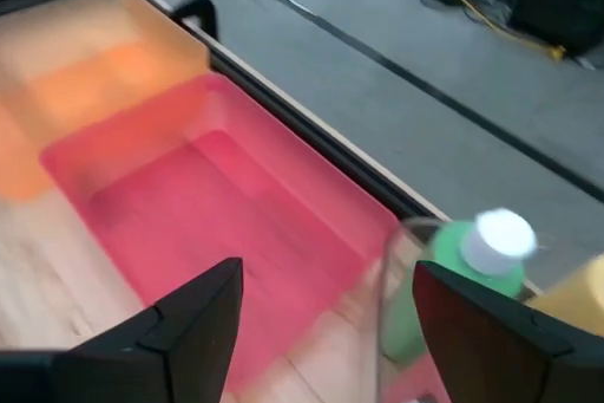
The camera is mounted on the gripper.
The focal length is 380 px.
### Seen from the wrist camera, if the arm fetches the green bottle at (x=450, y=249) and brings it back to the gripper's starting point, is the trip out a move to the left?
no

### Relative to the green bottle at (x=450, y=249), does the gripper go toward or away from it when sliding slightly right in the camera's view?
toward

